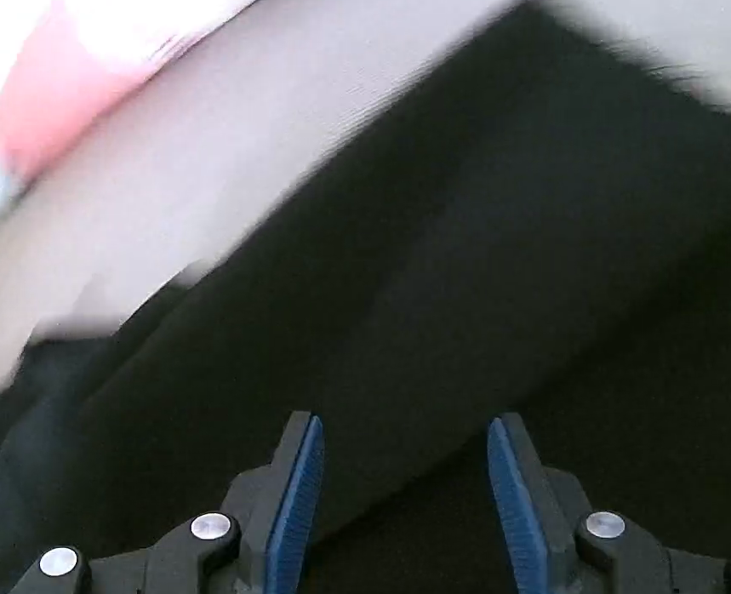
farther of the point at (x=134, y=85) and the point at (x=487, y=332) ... The point at (x=134, y=85)
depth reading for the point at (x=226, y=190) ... 302 millimeters
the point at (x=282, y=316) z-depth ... 199 millimeters
